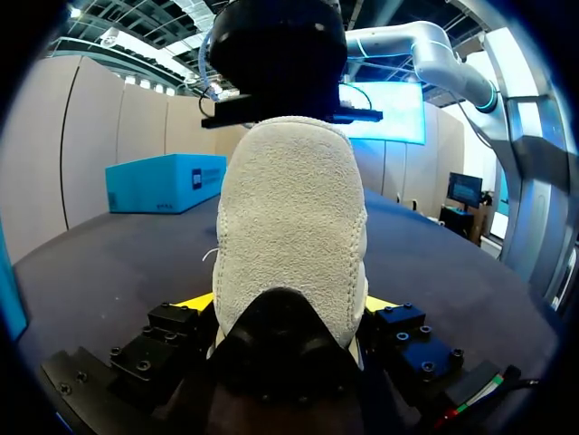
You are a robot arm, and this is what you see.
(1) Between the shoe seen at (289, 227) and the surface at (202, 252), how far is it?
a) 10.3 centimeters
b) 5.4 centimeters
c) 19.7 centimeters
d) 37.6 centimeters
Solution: c
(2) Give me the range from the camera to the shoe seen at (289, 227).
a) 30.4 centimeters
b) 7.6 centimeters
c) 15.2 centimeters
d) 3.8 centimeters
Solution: b
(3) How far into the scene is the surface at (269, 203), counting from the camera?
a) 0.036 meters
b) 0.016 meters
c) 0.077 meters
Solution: c
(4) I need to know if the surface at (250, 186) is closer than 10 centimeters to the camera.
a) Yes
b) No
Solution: a
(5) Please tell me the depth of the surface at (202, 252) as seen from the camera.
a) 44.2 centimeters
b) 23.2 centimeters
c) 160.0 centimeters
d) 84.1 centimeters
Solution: b
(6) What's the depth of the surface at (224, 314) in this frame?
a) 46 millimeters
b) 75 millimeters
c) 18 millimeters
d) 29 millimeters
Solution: b
